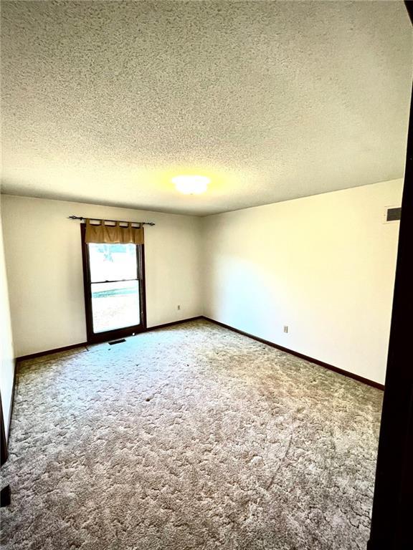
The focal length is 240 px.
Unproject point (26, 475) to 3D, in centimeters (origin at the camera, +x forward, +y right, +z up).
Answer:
(168, -129, -143)

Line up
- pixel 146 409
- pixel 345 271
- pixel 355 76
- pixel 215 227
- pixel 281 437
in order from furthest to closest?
pixel 215 227
pixel 345 271
pixel 146 409
pixel 281 437
pixel 355 76

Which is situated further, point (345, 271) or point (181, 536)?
point (345, 271)

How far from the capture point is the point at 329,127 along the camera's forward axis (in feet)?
5.05

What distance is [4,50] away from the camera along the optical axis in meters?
0.95

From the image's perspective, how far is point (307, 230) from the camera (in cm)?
338

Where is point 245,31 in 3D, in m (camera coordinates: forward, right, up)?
(0.90, 0.15, 0.93)

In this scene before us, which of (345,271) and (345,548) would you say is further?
(345,271)

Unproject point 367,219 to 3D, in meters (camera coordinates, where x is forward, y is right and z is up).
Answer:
(2.78, 1.90, 0.66)

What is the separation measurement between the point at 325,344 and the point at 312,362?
0.36 metres

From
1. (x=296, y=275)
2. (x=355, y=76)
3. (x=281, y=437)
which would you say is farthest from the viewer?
(x=296, y=275)

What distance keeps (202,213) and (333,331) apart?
10.5 ft

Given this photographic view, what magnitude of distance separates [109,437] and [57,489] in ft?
1.62

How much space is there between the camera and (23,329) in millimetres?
3441

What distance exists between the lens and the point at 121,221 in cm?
422

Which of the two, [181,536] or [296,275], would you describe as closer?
[181,536]

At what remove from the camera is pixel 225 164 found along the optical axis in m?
2.17

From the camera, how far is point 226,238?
471cm

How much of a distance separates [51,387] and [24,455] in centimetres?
102

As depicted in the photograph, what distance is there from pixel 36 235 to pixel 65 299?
1.05 m

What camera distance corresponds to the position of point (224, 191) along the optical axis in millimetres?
3084

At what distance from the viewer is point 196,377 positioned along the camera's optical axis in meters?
3.04

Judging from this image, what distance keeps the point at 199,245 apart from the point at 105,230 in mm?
2088
